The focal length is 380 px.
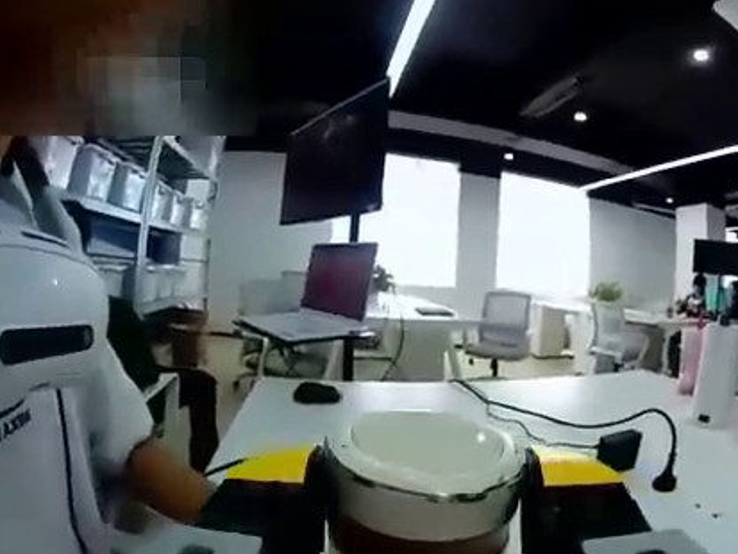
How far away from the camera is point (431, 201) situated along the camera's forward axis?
16.294 ft

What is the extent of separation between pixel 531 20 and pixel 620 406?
283.7 centimetres

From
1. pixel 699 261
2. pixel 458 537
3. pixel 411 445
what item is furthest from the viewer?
pixel 699 261

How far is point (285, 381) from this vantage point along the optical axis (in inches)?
33.59

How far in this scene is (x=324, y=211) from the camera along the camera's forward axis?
3.623 ft

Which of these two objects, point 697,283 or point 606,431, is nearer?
point 606,431

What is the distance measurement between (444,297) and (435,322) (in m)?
2.495

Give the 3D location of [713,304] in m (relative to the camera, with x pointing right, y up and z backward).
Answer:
(3.372, -0.267, -2.555)

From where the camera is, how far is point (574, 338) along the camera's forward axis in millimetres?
4149

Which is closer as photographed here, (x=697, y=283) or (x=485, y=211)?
(x=697, y=283)

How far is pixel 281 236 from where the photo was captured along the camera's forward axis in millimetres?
4666

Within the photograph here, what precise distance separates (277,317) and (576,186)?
5.669 m

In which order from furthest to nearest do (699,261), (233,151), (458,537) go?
(233,151)
(699,261)
(458,537)

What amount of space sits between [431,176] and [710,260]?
367.6 centimetres

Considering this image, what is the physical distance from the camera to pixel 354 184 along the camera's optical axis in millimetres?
984

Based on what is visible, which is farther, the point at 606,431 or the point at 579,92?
the point at 579,92

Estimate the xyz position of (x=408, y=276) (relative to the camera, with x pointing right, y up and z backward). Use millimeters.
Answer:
(510, 13, -4876)

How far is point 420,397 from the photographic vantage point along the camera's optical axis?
797mm

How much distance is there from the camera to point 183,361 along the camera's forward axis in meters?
2.666

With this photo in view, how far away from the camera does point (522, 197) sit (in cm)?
521.6

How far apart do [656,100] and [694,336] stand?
3411 mm

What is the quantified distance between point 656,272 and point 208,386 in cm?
634.4

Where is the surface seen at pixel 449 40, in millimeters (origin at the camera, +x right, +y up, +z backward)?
(633, 2069, -2761)
